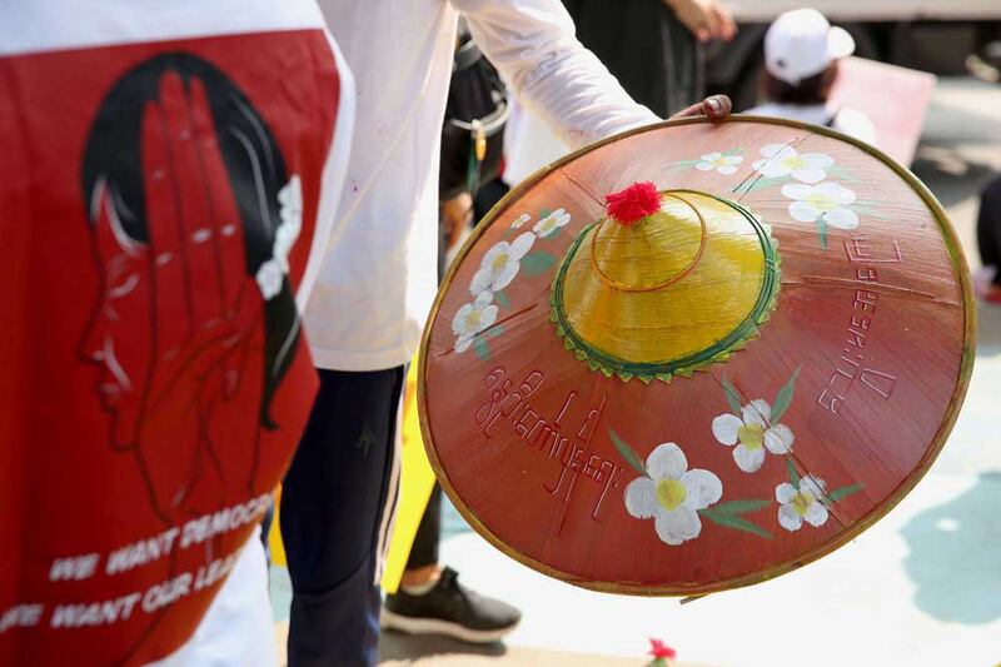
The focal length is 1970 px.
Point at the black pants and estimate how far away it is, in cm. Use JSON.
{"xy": [339, 517], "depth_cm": 266.5}
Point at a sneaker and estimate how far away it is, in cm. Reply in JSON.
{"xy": [449, 612], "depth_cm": 340.9}
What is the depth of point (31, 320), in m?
1.77
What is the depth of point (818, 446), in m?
2.23
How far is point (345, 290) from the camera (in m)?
2.55
